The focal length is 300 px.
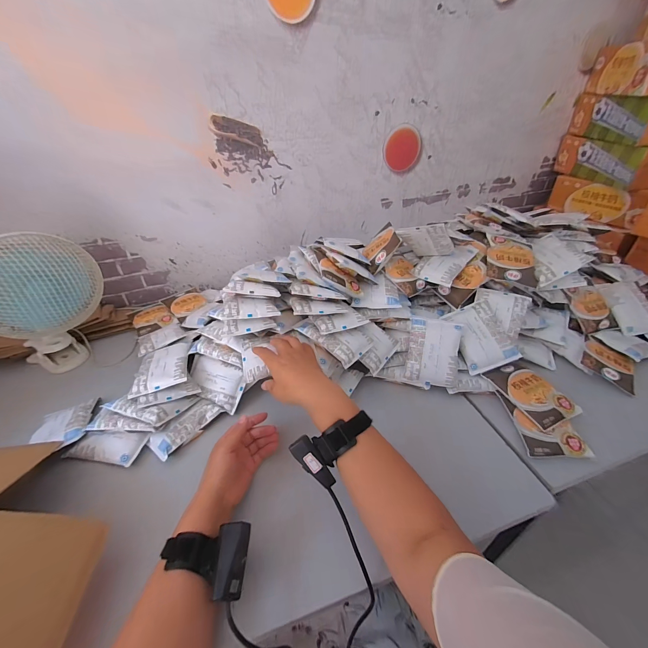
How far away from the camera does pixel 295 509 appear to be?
0.450 metres

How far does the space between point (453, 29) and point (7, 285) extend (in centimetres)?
115.0

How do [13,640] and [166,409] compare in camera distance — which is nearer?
[13,640]

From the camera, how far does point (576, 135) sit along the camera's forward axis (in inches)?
39.18

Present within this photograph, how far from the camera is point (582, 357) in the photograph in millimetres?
598

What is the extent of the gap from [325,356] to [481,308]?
33.1 cm

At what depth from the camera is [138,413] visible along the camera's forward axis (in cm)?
50.6

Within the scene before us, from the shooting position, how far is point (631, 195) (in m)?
0.909

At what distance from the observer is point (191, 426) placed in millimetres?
529

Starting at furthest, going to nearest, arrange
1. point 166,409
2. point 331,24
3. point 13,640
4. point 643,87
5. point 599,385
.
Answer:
point 643,87, point 331,24, point 599,385, point 166,409, point 13,640

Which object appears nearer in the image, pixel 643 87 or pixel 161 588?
pixel 161 588

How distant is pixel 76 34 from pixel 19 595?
876 mm

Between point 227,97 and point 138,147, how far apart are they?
233 mm

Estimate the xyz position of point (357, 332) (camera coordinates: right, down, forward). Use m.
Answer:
(0.062, 0.016, 0.564)

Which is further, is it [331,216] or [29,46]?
[331,216]

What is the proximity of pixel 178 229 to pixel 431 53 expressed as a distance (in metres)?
0.803

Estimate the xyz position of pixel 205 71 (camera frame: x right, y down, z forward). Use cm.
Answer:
(-25.7, -54.9, 65.6)

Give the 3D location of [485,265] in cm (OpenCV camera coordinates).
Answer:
(33.3, -12.1, 62.4)

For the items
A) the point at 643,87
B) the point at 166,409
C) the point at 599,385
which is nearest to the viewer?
the point at 166,409

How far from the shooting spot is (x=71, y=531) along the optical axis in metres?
0.360

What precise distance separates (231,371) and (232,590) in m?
0.331

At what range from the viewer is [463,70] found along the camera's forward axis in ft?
2.704

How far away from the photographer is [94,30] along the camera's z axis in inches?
22.51
